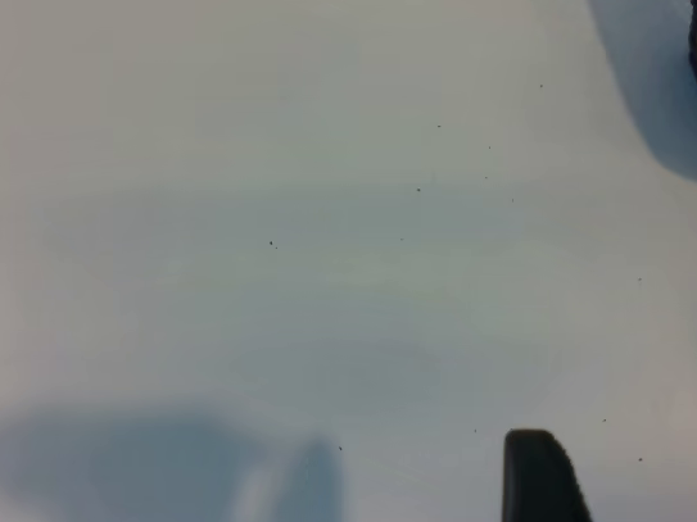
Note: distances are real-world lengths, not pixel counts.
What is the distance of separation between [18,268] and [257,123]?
15.0cm

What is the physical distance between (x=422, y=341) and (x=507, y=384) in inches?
1.78

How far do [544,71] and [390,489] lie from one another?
0.274 meters

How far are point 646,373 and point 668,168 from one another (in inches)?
5.14

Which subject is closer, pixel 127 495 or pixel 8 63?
pixel 127 495

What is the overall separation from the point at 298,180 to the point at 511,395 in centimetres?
16.3

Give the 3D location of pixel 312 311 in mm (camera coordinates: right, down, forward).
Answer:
(-18, 25, 337)

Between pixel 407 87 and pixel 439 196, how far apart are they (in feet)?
0.269

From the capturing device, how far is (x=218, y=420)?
12.29 inches

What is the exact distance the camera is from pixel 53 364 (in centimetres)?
32.5

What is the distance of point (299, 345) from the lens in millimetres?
329

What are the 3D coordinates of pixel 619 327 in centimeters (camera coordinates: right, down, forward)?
(13.7, 3.4, 33.3)

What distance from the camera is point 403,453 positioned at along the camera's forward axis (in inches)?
12.01

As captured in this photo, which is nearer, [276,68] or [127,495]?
[127,495]

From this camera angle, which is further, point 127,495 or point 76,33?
point 76,33

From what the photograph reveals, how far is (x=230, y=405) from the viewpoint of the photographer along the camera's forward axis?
316 mm

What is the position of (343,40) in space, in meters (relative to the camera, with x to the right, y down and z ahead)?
(-0.003, -0.142, 0.426)

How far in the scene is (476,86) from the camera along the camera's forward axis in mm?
409

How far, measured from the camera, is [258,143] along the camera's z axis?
15.18 inches

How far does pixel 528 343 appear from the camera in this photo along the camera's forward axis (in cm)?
32.9

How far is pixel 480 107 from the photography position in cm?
40.1
